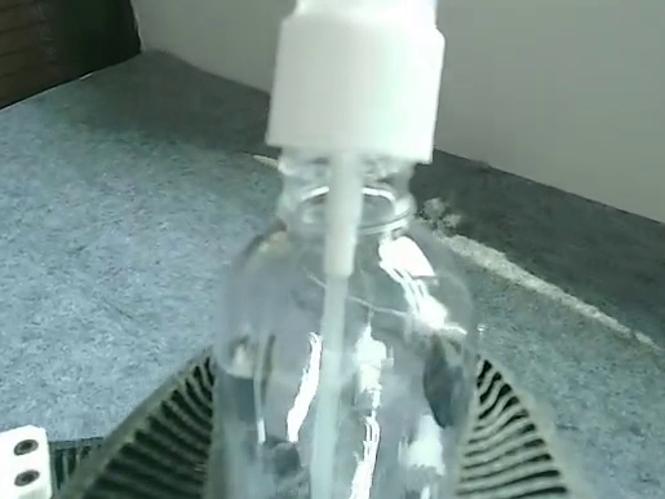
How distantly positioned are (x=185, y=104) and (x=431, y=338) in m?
0.559

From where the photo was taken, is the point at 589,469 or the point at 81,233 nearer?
the point at 589,469

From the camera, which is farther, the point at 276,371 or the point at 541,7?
the point at 541,7

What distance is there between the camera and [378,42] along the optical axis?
8.9cm

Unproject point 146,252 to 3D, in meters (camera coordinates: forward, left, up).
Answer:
(0.426, 0.135, -0.002)

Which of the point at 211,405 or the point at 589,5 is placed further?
the point at 589,5

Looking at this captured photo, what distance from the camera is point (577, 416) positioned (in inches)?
12.18

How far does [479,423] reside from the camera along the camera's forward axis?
10.3 cm

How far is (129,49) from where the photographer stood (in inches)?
28.14

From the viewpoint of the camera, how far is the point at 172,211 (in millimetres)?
463

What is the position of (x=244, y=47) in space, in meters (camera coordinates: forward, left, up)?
(0.611, 0.092, 0.213)

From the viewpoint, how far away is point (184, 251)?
0.426 m

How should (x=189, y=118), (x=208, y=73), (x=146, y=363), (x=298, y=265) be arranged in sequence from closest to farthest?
(x=298, y=265) → (x=146, y=363) → (x=189, y=118) → (x=208, y=73)

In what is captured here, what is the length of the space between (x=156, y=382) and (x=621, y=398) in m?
0.258

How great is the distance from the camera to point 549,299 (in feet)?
1.225

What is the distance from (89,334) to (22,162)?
0.798 ft

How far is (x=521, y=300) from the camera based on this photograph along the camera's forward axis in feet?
1.229

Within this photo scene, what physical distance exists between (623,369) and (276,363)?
0.294 m

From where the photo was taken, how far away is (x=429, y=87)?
9.5 cm

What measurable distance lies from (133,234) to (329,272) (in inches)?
14.90

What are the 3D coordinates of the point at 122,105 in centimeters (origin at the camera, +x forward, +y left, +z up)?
(60.9, 21.9, 15.0)

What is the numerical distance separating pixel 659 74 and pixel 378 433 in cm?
37.4

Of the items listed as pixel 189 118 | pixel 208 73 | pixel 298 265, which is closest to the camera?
pixel 298 265
